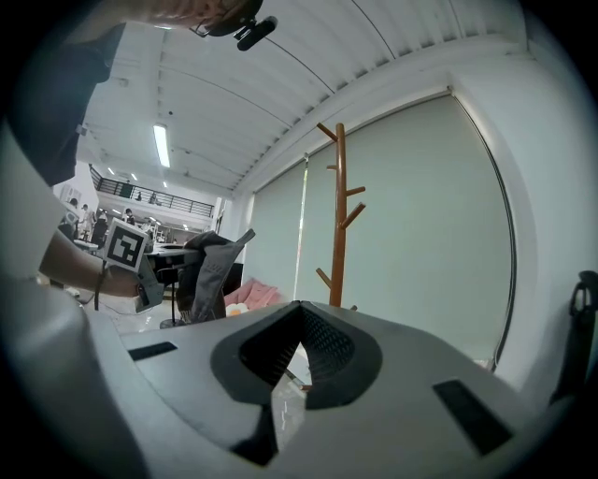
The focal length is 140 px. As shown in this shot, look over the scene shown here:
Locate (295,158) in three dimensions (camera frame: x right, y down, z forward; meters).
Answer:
(-0.073, -1.092, 1.866)

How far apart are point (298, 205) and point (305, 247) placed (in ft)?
1.806

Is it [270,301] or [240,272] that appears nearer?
[270,301]

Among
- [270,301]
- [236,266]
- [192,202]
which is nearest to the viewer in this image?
[270,301]

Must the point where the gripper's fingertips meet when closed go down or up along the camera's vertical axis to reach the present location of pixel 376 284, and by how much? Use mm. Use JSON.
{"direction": "down", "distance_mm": 299}

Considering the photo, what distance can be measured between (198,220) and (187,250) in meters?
5.565

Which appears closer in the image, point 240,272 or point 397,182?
point 397,182

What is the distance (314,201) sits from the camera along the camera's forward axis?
152.4cm

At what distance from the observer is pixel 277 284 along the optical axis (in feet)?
5.874

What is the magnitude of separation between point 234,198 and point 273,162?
1.907m

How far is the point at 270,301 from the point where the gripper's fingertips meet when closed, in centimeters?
171.4

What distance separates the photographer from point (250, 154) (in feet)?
7.341

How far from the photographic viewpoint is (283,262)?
70.13 inches

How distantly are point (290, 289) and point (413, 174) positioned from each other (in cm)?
161.9

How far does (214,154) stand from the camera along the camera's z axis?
218.4 cm

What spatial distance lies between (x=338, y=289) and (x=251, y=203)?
9.913ft

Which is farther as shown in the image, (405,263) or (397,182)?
(397,182)

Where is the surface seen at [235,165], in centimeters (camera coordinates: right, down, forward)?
(-130.8, -141.7, 253.7)

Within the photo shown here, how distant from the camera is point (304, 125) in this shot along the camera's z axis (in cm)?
146.6

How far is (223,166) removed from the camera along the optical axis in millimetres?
2583

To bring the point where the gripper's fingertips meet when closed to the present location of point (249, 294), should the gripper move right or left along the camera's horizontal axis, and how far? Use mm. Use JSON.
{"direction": "left", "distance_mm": 710}

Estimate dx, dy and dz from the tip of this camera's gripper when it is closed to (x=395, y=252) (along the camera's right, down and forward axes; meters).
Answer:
(0.644, 0.059, 0.738)

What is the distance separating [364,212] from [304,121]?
1375mm

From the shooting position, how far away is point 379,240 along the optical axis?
940mm

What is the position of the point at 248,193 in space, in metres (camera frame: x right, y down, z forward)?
(-1.190, -0.952, 3.011)

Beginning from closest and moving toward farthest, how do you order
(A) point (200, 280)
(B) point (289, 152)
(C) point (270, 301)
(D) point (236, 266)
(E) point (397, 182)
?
1. (A) point (200, 280)
2. (E) point (397, 182)
3. (C) point (270, 301)
4. (B) point (289, 152)
5. (D) point (236, 266)

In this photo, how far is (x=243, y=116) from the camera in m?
1.448
